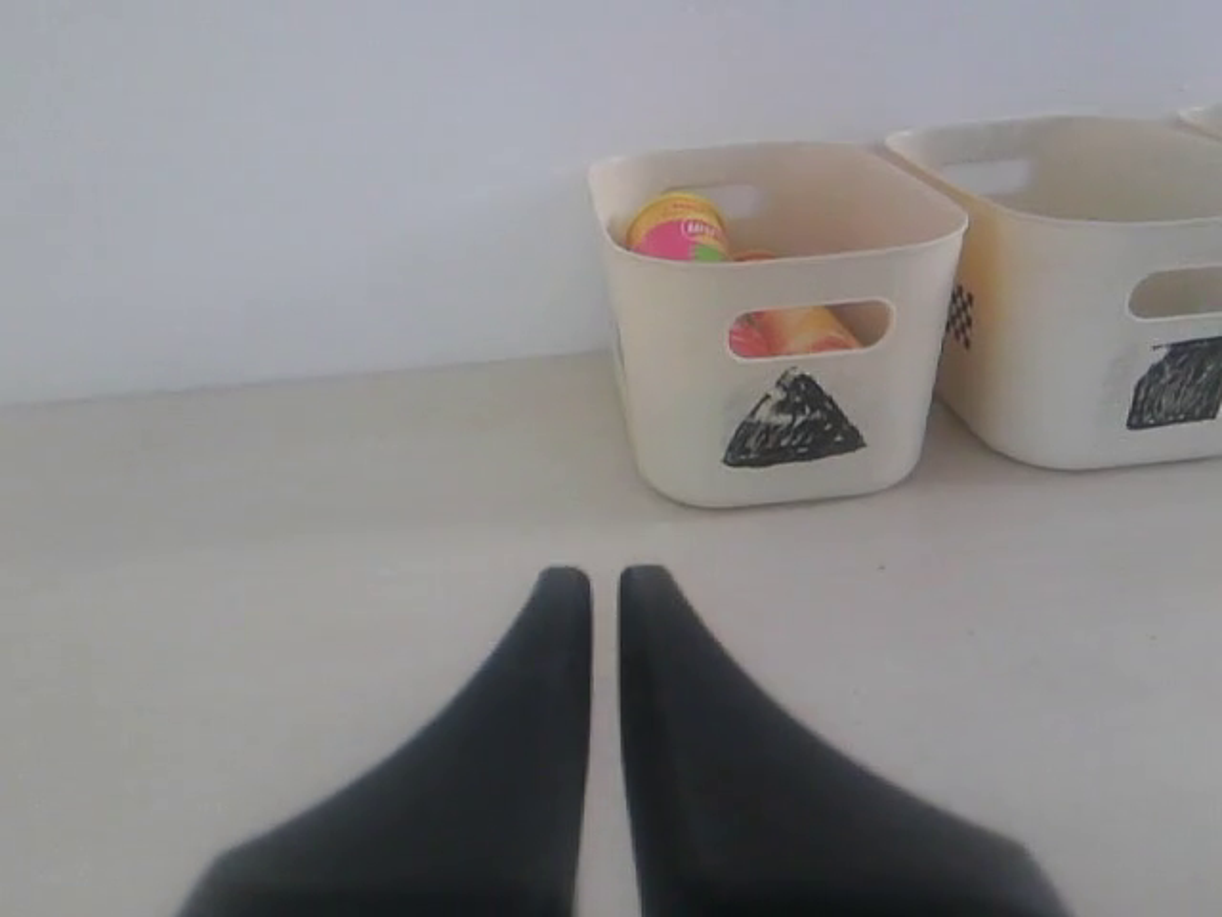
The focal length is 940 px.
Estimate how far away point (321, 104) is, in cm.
60.1
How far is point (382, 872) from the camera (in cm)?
5.2
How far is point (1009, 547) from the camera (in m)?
0.463
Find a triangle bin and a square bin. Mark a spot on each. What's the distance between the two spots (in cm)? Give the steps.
Triangle bin: at (667, 392), depth ≈ 46.7 cm
Square bin: at (1043, 362), depth ≈ 48.1 cm
Difference across the image ≈ 19.2 cm
Depth difference = 48.1 - 46.7 = 1.4 cm
Distance = √(difference across the image² + depth difference²) = √(19.2² + 1.4²) = 19.3 cm
